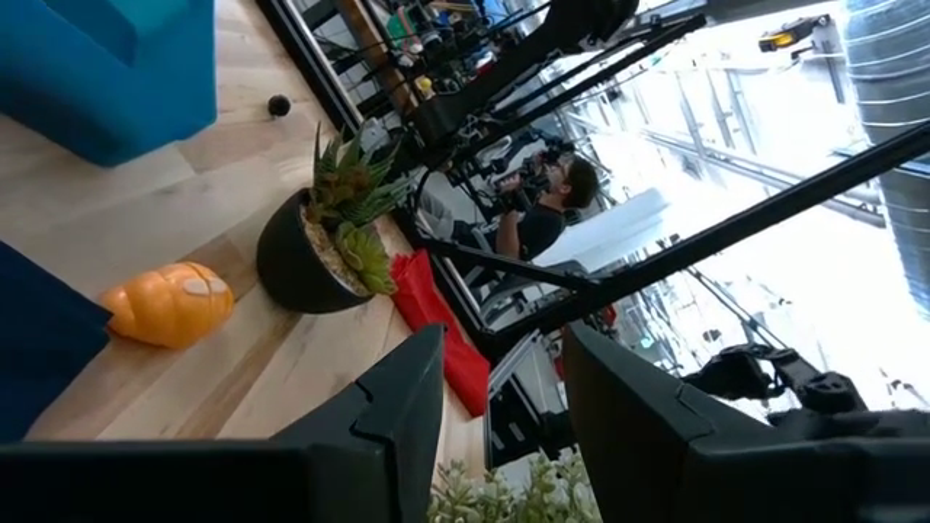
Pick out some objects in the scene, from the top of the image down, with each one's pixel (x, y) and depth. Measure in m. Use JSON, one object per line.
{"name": "small black ball", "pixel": [279, 105], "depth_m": 0.528}
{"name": "green leafy plant", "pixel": [350, 186], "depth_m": 0.360}
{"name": "potted succulent plant", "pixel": [323, 250], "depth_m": 0.346}
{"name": "green leafy plant", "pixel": [362, 250], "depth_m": 0.371}
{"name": "red cloth", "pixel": [417, 299], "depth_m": 0.612}
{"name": "orange pumpkin", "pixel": [176, 305], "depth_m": 0.237}
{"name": "dark blue cloth", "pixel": [50, 331], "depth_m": 0.193}

